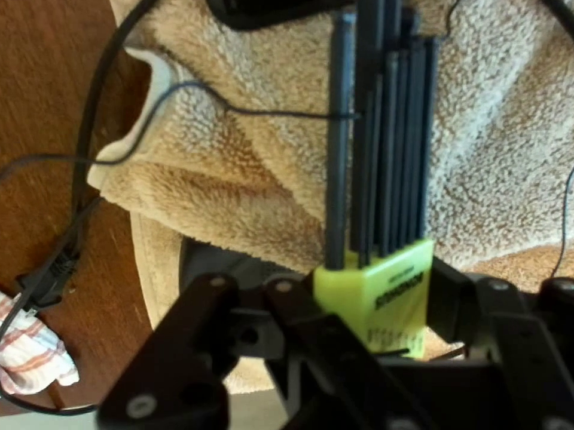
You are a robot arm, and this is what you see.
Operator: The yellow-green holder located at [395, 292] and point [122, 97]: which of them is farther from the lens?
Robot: Point [122, 97].
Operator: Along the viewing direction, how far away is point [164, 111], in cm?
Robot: 18.4cm.
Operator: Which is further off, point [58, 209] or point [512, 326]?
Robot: Point [58, 209].
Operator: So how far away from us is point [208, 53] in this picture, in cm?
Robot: 18.2cm.
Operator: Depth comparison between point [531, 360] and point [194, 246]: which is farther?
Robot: Point [194, 246].
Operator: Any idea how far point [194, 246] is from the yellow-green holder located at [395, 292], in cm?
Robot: 11.5cm.
